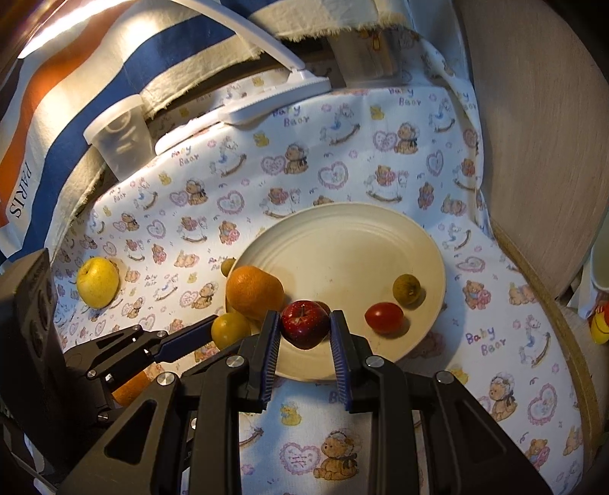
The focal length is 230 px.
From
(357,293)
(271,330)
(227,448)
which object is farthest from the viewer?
(357,293)

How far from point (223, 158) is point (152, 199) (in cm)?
11.9

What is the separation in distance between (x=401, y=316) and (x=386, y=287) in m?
0.040

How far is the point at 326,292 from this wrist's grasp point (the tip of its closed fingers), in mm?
80

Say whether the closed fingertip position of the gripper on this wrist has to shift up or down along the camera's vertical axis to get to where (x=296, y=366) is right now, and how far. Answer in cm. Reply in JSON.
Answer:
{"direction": "down", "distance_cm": 4.2}

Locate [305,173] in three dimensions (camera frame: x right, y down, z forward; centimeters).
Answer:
(0.1, -9.8, 26.4)

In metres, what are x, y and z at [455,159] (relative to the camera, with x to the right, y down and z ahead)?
(0.194, -0.126, 0.237)

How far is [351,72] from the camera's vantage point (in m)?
0.211

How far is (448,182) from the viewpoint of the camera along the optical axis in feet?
0.827

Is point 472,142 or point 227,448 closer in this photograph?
point 227,448

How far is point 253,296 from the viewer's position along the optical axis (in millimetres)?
174

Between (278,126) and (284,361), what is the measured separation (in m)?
0.226

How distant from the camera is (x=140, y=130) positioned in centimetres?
23.5

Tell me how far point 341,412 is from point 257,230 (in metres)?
0.238

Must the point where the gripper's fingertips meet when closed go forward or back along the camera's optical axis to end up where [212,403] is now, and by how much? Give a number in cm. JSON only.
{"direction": "back", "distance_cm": 7.2}

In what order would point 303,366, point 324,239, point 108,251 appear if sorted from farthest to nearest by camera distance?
point 108,251 > point 324,239 > point 303,366

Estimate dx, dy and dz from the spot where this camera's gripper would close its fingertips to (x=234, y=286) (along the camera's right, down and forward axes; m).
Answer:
(-0.057, -0.013, 0.051)

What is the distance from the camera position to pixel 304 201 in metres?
0.287

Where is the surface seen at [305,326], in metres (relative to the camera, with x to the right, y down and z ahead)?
(0.000, 0.034, 0.111)

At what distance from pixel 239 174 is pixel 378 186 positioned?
6.46 inches

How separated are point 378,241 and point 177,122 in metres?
0.360

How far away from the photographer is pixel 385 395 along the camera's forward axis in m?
0.061

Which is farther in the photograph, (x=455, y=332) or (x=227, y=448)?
(x=455, y=332)

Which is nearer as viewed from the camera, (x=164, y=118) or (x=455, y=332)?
(x=455, y=332)

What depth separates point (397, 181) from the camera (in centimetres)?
24.4

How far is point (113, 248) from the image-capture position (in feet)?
1.028

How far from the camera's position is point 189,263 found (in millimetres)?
307
